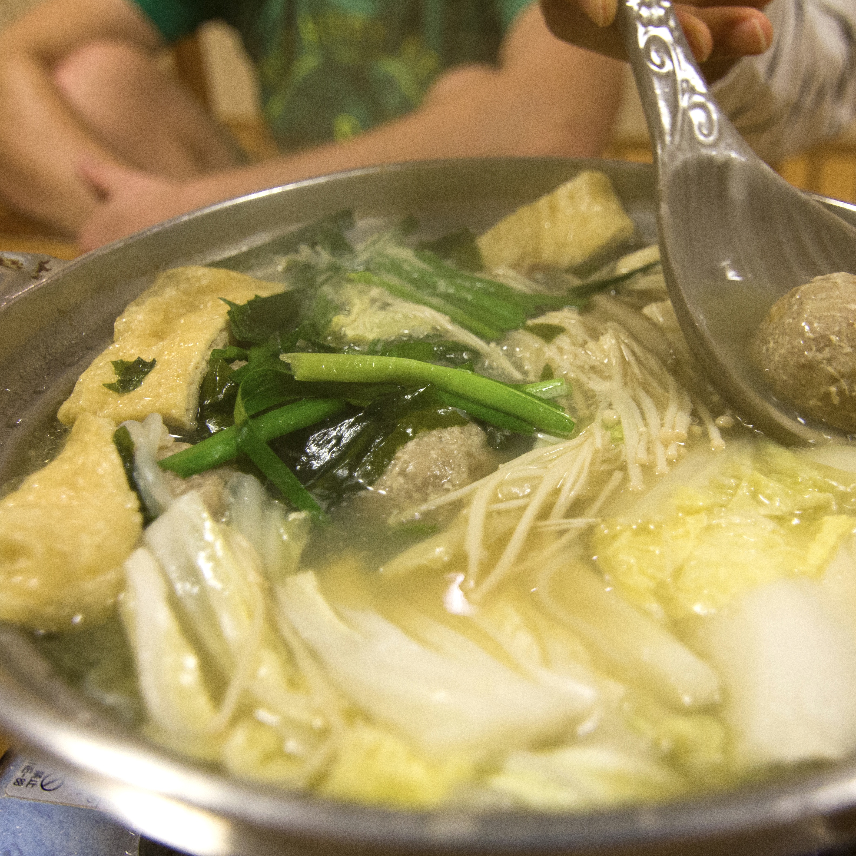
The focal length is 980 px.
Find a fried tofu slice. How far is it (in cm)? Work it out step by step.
Position in the image: (64, 536)
Opposite edges: (25, 625), (111, 421)
Span in the image = √((111 - 25)² + (625 - 421)²) = 221 px
True span ≈ 4.7 cm
Depth = focal length × true span / span in the image = 980 × 4.7 / 221 = 20.8 cm
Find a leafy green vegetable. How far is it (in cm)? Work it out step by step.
Position in the image: (437, 379)
Opposite edges: (288, 354), (574, 424)
Span in the image = √((574 - 288)² + (424 - 354)²) = 294 px
True span ≈ 8.0 cm
Depth = focal length × true span / span in the image = 980 × 8.0 / 294 = 26.7 cm
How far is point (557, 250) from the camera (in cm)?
32.6
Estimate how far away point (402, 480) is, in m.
0.249
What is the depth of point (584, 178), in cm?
32.8
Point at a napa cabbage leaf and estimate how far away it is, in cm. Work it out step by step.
Position in the image: (432, 679)
Opposite edges: (278, 603), (564, 732)
Span in the image = √((564 - 278)² + (732 - 603)²) = 314 px
True span ≈ 6.3 cm
Depth = focal length × true span / span in the image = 980 × 6.3 / 314 = 19.7 cm
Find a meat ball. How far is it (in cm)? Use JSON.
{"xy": [849, 351], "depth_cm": 24.4}
